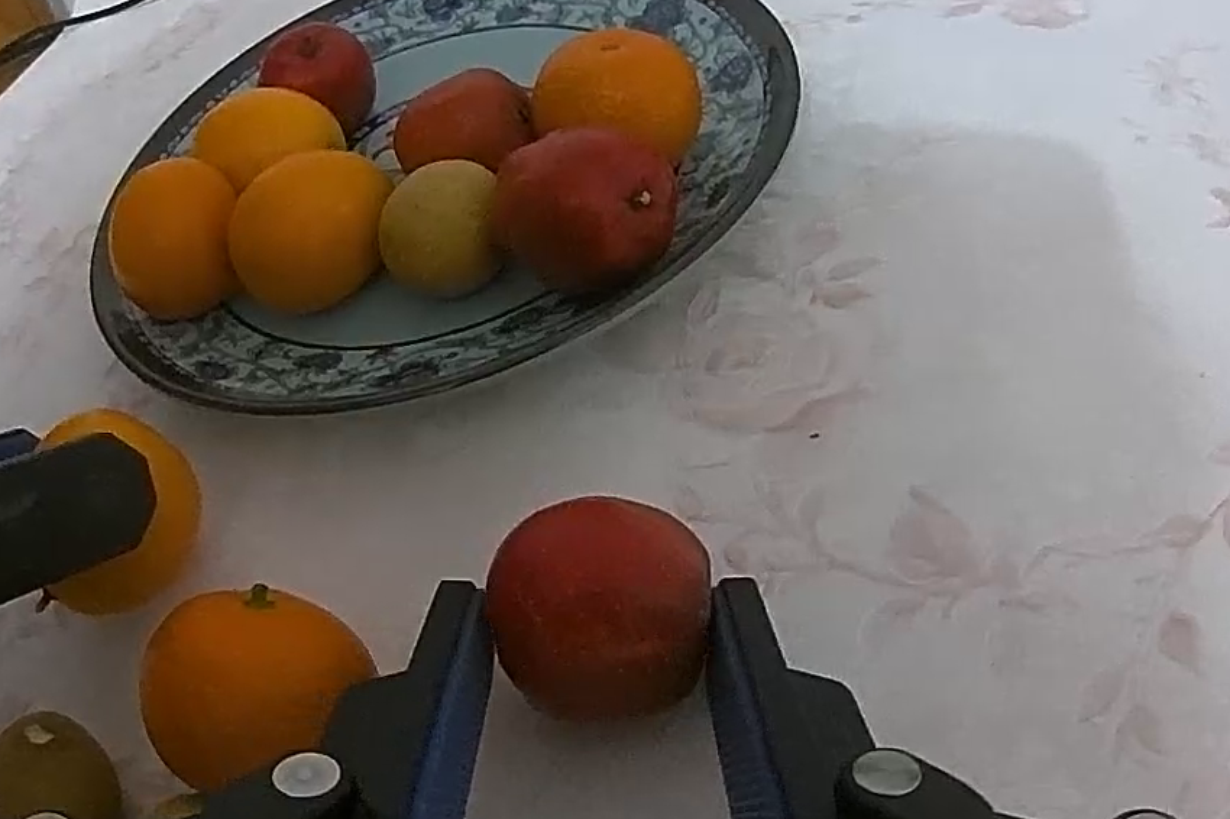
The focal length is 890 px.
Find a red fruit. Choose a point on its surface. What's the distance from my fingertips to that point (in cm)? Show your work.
Where the fingertips would meet: pixel (608, 623), depth ~ 12.9 cm
Red fruit: pixel (604, 583), depth ~ 11.0 cm
Ahead = object depth - fingertip depth = 11.0 - 12.9 = -1.9 cm
Right of the fingertips ~ -0.1 cm
Down from the fingertips ~ -1.1 cm
Total distance = sqrt(ahead**2 + right**2 + down**2) = sqrt((-1.9)**2 + (-0.1)**2 + (-1.1)**2) = 2.2 cm
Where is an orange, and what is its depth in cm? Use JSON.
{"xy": [242, 675], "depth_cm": 10.5}
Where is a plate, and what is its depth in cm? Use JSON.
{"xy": [499, 9], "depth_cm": 25.2}
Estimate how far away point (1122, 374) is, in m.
0.141
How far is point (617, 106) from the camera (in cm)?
16.9
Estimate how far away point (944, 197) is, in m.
0.177
